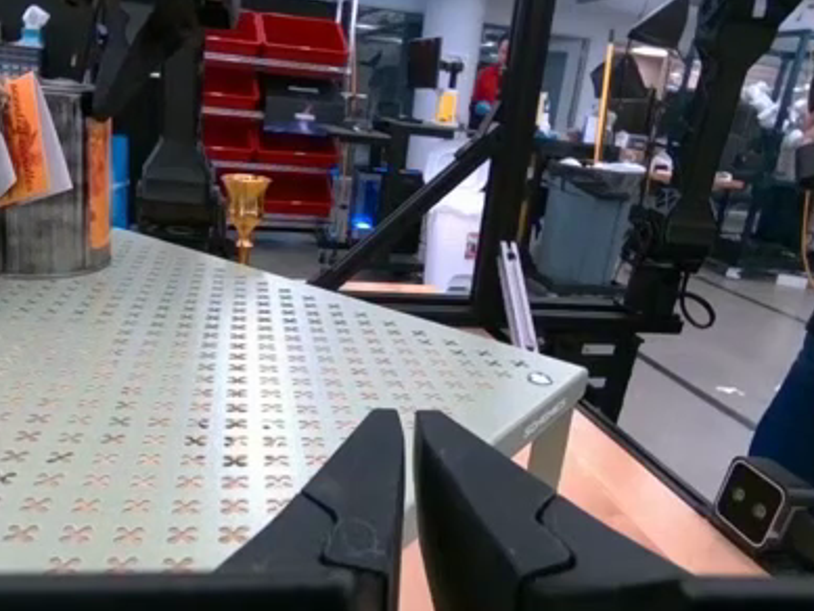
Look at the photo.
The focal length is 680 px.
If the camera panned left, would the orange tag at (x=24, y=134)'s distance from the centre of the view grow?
no
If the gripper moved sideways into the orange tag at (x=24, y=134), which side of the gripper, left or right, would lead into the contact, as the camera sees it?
left
